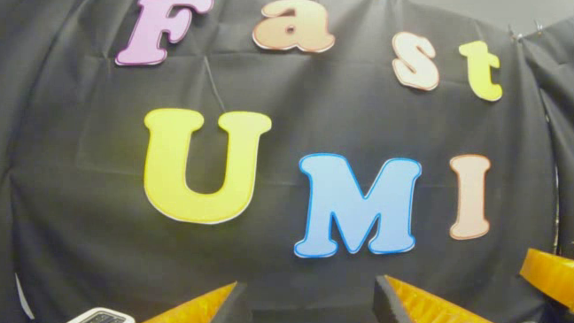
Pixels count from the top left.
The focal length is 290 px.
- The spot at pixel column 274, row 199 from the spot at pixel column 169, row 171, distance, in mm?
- 282 millimeters.
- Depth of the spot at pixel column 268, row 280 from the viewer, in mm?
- 691 millimeters.
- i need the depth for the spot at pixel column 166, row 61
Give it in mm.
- 734 millimeters.
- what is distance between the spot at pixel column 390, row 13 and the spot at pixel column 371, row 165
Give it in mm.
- 607 millimeters.
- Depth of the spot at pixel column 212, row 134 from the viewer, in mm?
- 723 millimeters.
